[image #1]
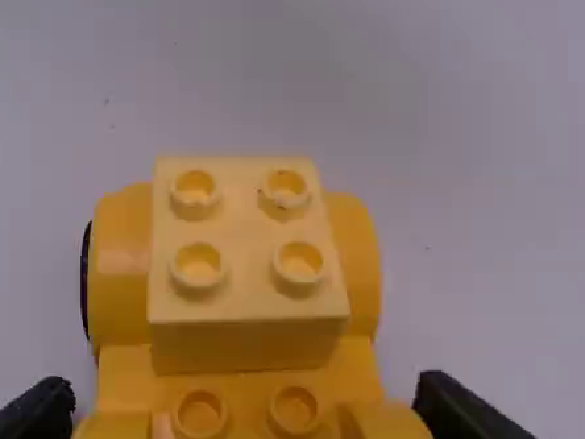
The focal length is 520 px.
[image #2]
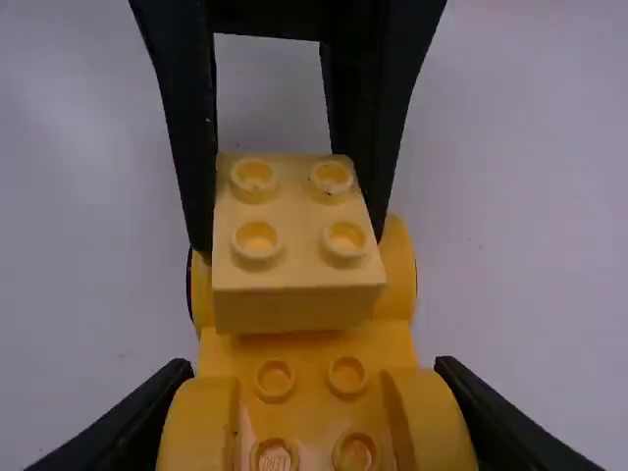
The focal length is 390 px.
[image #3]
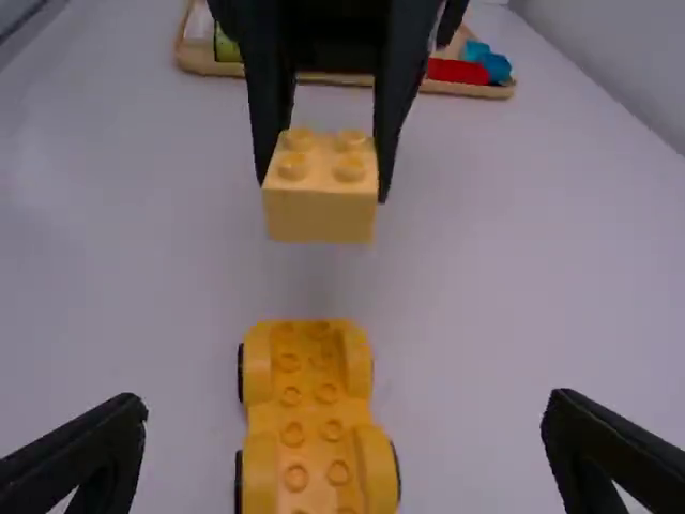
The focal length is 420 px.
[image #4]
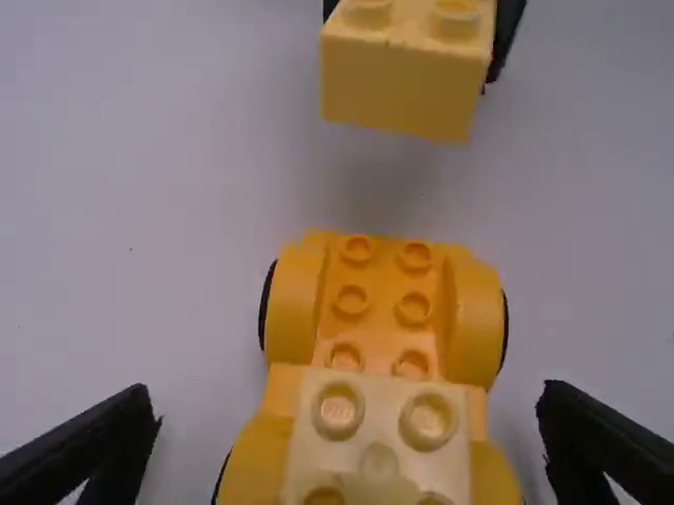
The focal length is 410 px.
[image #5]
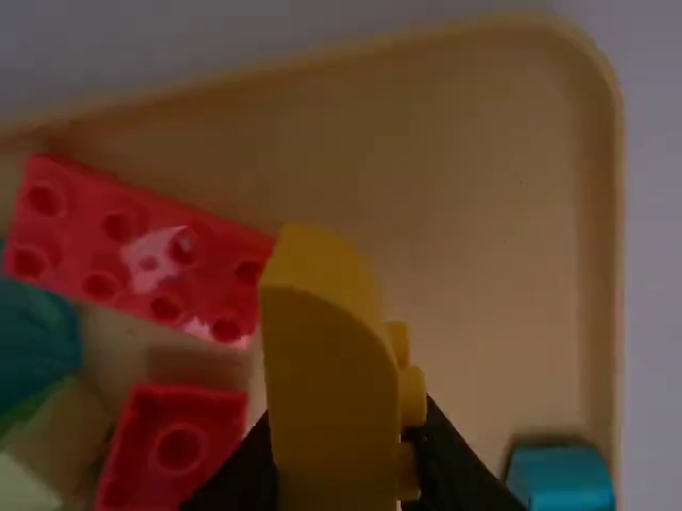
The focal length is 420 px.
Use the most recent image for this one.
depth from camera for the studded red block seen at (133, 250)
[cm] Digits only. 10.3
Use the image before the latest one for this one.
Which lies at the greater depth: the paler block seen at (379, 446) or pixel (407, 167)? pixel (407, 167)
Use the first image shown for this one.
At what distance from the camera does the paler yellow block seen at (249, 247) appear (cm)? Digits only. 8.9
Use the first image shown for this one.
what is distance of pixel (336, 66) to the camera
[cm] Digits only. 19.8
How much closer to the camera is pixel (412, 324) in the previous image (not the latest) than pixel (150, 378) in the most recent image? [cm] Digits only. 2.2
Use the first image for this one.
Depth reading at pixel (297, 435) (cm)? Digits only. 8.3
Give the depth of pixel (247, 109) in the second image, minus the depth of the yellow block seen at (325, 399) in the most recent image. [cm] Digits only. 12.7
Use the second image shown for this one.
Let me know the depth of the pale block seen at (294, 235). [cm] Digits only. 7.8
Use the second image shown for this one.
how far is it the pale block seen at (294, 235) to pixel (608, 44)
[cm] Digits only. 31.0
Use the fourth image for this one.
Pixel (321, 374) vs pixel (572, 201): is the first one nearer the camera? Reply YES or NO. YES
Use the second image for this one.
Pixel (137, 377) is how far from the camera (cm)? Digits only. 10.5
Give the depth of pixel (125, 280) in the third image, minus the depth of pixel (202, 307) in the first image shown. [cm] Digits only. 15.1
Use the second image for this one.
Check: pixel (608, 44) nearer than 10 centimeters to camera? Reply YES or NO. NO
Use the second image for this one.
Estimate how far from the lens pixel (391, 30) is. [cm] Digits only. 7.8
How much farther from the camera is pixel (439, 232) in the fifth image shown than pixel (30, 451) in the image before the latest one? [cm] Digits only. 6.2
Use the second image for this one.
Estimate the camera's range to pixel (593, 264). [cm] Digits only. 13.9
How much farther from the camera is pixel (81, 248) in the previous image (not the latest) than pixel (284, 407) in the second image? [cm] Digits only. 6.6
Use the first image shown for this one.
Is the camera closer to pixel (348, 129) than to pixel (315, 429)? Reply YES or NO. NO
